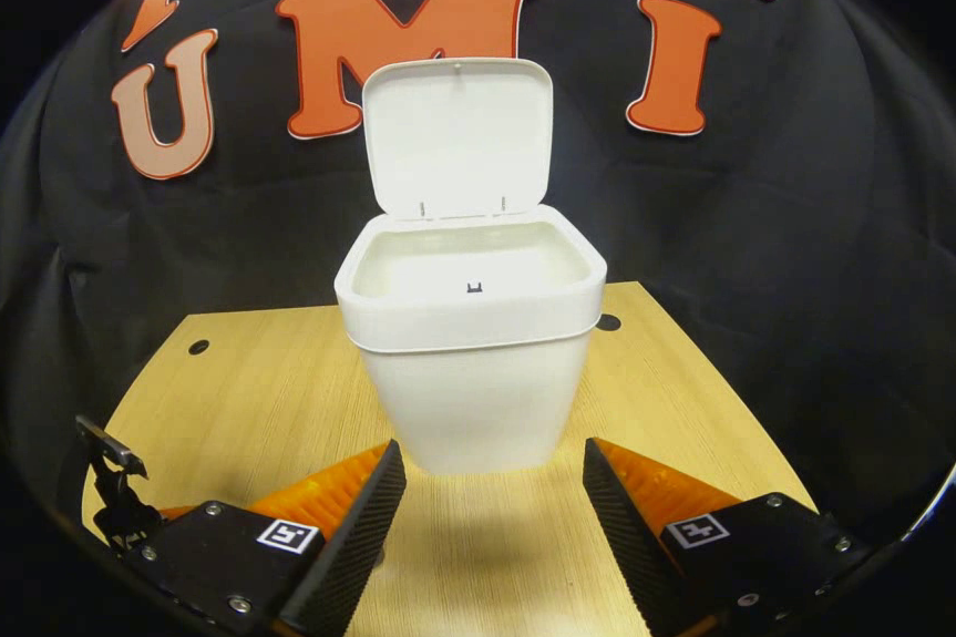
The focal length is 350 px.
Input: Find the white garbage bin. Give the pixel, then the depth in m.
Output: (472,374), 0.261 m
